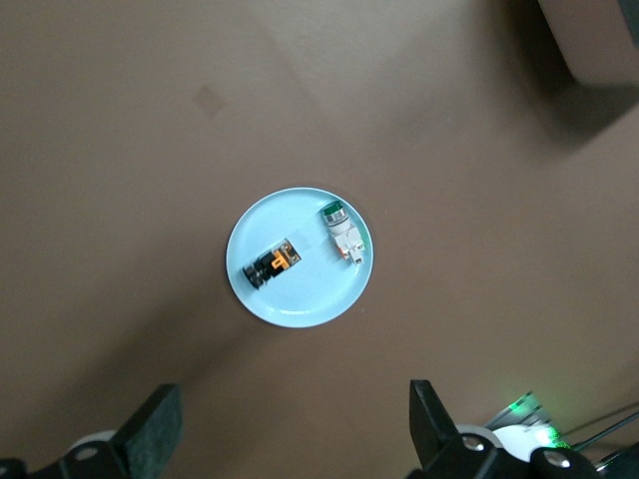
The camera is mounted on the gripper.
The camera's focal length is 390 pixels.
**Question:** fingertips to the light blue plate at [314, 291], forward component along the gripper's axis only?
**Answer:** 35.1 cm

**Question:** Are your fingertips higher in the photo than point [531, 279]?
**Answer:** no

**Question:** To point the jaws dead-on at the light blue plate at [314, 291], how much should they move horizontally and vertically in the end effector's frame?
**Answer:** left by 0.2 cm; down by 3.3 cm

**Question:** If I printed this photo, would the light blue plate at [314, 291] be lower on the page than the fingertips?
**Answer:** no

